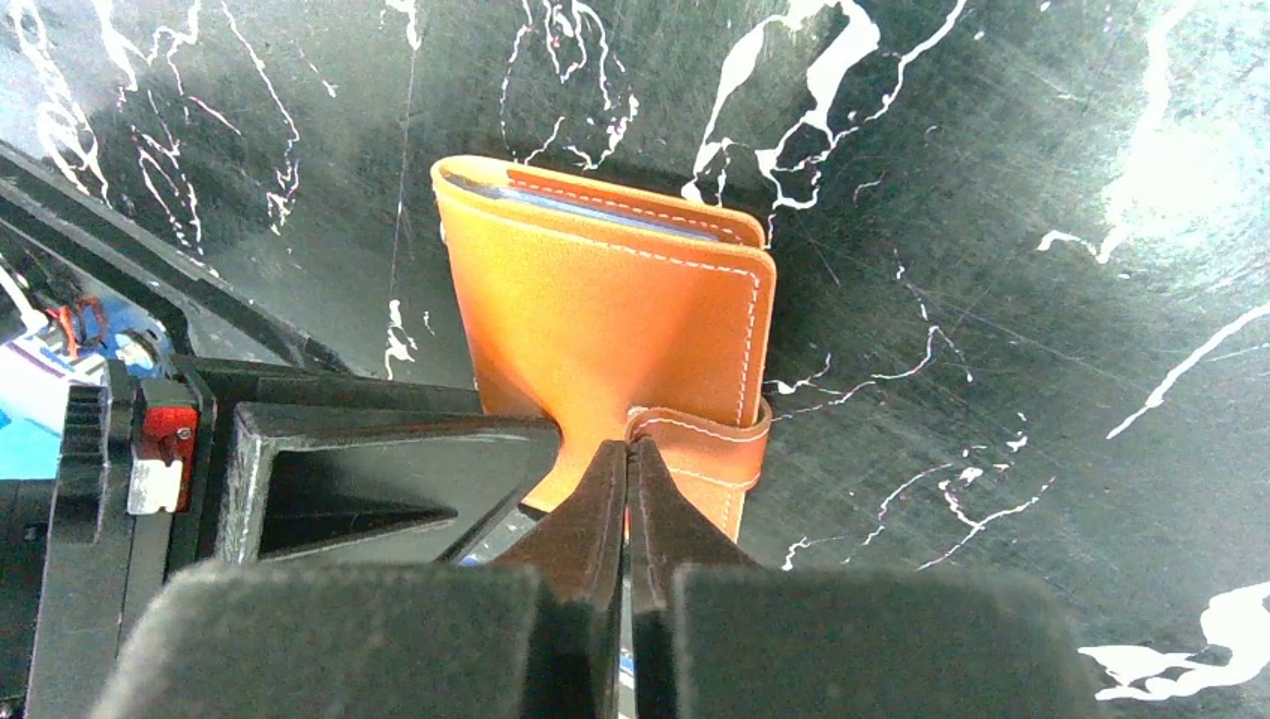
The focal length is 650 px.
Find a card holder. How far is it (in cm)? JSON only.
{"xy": [614, 277], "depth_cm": 13.0}
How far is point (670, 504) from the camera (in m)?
0.10
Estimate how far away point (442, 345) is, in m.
0.20
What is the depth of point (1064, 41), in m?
0.09
